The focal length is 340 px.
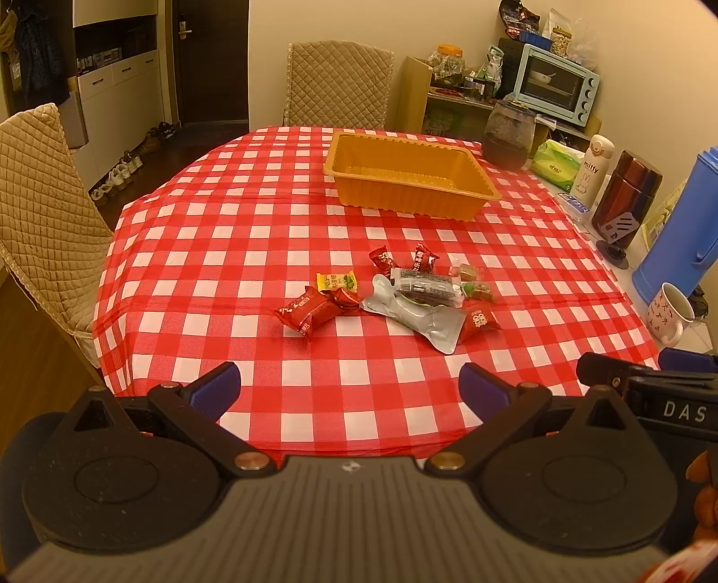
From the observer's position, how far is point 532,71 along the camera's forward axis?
1.077 m

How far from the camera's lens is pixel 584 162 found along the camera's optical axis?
1.973 feet

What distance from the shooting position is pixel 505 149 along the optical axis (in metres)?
0.700

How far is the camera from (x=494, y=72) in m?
1.203

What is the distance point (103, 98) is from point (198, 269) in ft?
7.809

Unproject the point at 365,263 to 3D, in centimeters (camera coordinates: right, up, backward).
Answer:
(1.9, 2.5, -43.3)

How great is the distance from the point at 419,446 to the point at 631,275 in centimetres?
57.6

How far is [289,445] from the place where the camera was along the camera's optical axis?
25.9 centimetres

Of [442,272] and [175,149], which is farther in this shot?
[175,149]

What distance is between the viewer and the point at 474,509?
0.147ft

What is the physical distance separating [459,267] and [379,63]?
1147 mm

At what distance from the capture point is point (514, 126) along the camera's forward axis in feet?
2.181

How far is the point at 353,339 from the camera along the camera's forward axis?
34.5 centimetres

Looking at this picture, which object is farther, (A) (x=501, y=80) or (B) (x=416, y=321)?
(A) (x=501, y=80)

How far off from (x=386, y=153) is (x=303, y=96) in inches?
32.56

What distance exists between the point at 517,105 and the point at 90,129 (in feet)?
8.045

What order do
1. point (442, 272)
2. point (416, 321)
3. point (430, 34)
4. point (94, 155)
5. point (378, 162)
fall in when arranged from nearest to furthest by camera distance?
point (416, 321), point (442, 272), point (378, 162), point (430, 34), point (94, 155)

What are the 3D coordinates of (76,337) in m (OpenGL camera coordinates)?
(-0.760, -0.151, -0.689)

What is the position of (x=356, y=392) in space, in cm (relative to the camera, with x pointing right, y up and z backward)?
(0.6, -10.3, -30.2)

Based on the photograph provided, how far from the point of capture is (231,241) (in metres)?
0.443

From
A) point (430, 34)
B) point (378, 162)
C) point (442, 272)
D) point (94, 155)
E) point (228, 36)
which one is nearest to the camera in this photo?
point (442, 272)

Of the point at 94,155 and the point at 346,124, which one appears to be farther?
the point at 94,155

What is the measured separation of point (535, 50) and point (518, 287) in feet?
4.135
